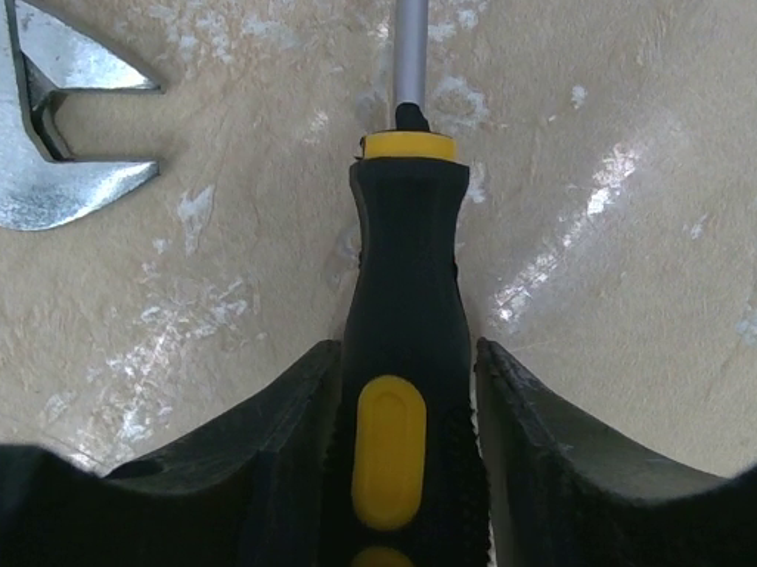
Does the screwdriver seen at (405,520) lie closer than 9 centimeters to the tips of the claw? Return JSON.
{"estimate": true}
